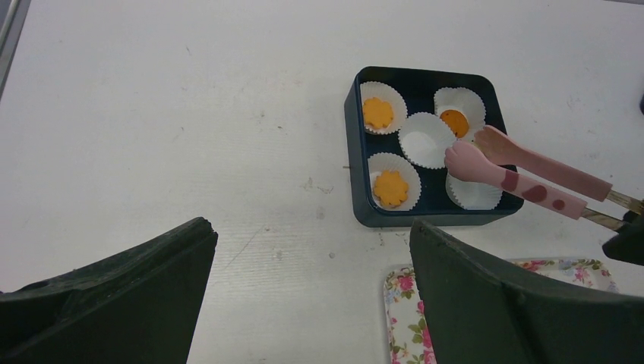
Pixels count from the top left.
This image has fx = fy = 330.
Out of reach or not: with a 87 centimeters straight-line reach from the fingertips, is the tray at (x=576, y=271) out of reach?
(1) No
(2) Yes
1

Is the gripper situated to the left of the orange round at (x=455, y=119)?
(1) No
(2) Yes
2

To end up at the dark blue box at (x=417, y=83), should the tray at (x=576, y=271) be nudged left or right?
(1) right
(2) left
2

